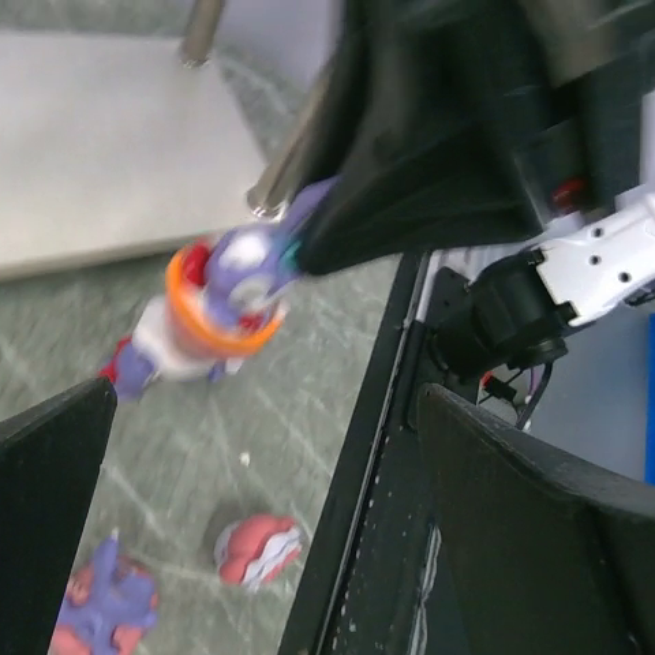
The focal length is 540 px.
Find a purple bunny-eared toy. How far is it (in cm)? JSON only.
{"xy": [220, 307], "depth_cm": 18.9}
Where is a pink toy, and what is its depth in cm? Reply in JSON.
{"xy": [255, 546], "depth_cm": 32.7}
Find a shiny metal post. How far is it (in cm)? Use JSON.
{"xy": [205, 19], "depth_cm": 43.2}
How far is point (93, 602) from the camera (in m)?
0.295
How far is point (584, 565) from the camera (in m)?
0.067
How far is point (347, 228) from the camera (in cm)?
15.9
